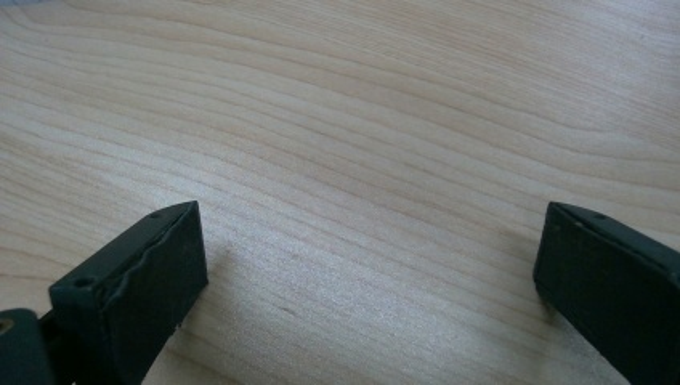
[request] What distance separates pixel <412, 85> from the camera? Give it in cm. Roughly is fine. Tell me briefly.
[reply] Pixel <412, 85> appears at a camera distance of 13 cm.
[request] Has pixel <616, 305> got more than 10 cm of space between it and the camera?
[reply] no
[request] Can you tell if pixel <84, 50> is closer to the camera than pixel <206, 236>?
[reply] no
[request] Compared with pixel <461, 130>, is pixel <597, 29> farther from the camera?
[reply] yes
